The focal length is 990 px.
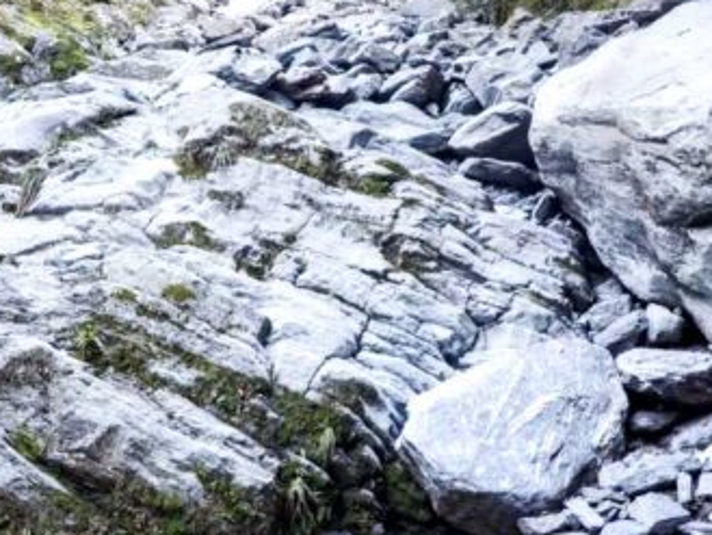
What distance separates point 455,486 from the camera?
4796mm

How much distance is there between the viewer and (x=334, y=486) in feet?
16.5

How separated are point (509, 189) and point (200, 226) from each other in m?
2.63

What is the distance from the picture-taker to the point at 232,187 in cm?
695

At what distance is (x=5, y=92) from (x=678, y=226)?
5.92 metres

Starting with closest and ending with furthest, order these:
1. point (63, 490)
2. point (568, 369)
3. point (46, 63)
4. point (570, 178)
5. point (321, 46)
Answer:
1. point (63, 490)
2. point (568, 369)
3. point (570, 178)
4. point (46, 63)
5. point (321, 46)

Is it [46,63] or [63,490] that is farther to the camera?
[46,63]

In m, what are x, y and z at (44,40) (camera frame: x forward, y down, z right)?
(9.44, -2.25, -3.09)

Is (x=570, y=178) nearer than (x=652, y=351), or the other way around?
(x=652, y=351)

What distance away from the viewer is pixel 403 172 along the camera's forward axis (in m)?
7.46

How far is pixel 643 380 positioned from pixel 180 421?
2.44 metres

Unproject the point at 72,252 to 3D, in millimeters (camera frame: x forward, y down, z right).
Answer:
(6020, -96, -1756)

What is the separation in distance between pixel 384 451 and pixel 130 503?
130cm

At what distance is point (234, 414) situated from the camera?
5132 millimetres

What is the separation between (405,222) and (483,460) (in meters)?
2.35

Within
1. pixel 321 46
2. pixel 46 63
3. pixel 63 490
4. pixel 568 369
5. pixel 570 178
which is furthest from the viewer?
pixel 321 46

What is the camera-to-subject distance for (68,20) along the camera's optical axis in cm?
1063

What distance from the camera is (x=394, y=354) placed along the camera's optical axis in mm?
5772

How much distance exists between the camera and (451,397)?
5.27 metres

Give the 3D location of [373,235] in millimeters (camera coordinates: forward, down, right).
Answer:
(6741, -229, 108)

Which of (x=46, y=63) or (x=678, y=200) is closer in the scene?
(x=678, y=200)

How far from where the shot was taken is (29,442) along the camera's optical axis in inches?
191

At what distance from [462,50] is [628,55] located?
431cm
